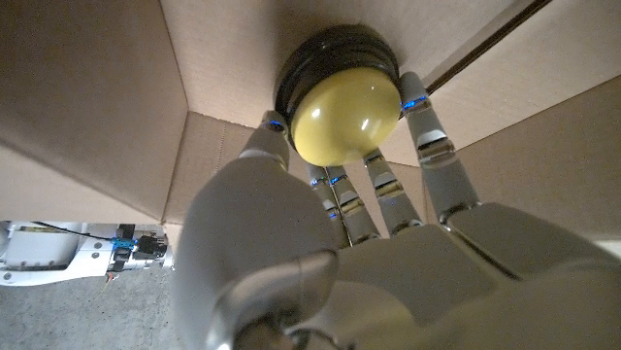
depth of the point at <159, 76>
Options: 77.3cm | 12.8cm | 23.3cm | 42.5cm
12.8cm

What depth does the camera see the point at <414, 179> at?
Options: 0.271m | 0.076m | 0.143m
0.271m

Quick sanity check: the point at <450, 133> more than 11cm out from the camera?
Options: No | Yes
Yes

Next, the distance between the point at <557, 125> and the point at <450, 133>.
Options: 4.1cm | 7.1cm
7.1cm

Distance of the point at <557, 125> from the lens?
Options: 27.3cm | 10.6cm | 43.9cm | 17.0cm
17.0cm

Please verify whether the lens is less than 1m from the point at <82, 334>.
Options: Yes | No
Yes

